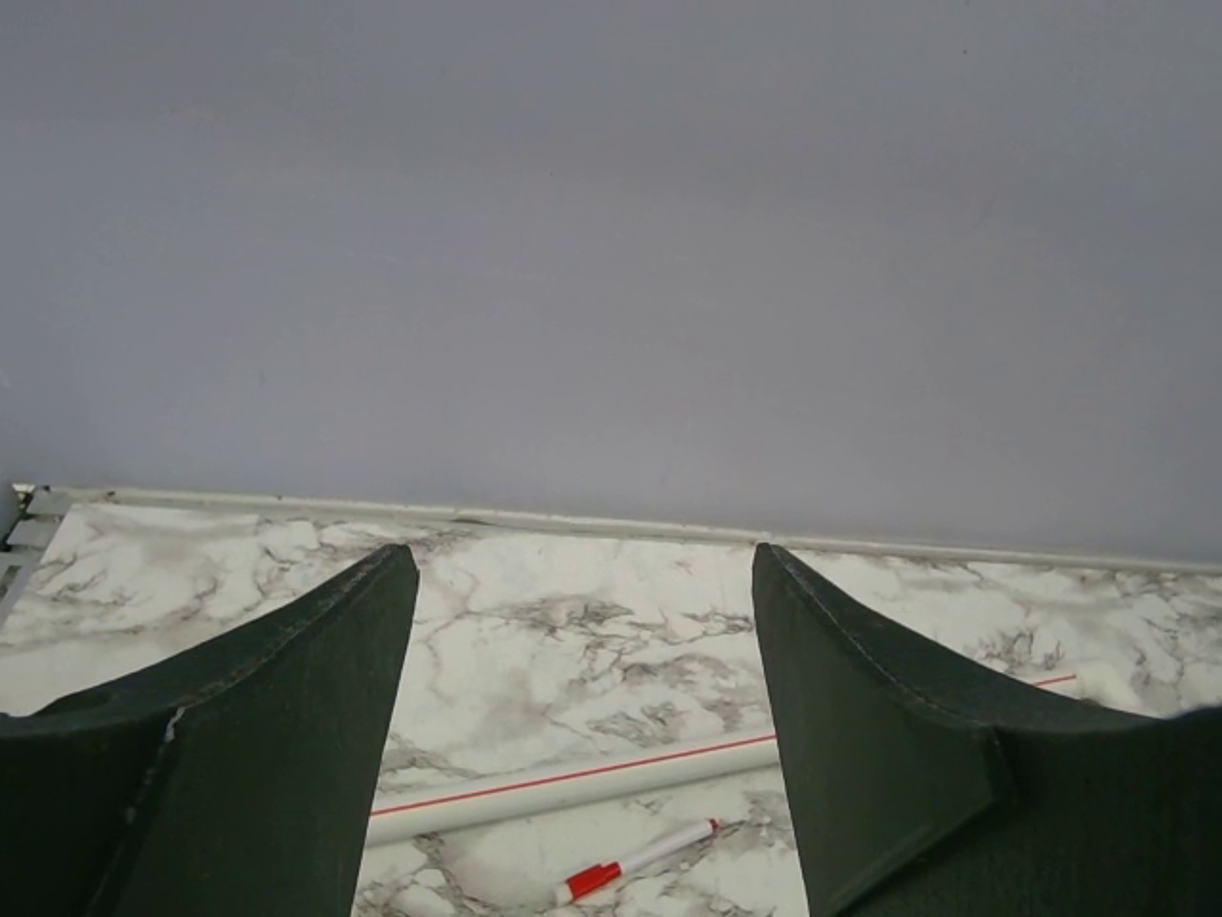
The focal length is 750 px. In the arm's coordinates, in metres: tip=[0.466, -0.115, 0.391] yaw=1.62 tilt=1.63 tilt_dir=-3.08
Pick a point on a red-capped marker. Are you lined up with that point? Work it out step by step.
Red-capped marker: at (583, 883)
Spot straight below the gripper: below the picture
Gap right in the picture ≈ 0.050 m
Gap up in the picture ≈ 0.035 m
Picture right, in the arm's axes = (cos(yaw), sin(yaw)) = (cos(1.62), sin(1.62)) = (-0.049, 0.999)
Picture up, in the arm's axes = (-sin(yaw), cos(yaw)) = (-0.999, -0.049)
Move = gap right * picture right + gap up * picture up = 0.050 * (-0.049, 0.999) + 0.035 * (-0.999, -0.049) = (-0.037, 0.048) m
Goal = tip + move = (0.466, -0.115) + (-0.037, 0.048) = (0.429, -0.067) m
Distance to move = sqrt((-0.037)^2 + 0.048^2) = 0.061 m
Lined up (within 0.02 m)? 0.061 >= 0.02, so no
